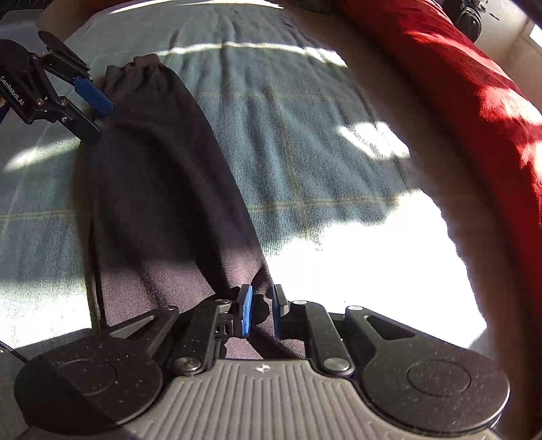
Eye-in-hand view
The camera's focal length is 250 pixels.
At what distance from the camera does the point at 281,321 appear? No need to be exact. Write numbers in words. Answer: eleven centimetres
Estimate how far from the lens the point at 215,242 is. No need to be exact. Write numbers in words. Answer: sixteen centimetres
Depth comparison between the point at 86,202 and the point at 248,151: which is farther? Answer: the point at 248,151
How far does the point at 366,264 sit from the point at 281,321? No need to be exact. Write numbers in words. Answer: twelve centimetres
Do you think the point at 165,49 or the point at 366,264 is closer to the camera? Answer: the point at 366,264
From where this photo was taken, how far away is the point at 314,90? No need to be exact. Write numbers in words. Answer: thirty centimetres
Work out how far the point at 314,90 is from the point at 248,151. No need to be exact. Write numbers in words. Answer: sixteen centimetres
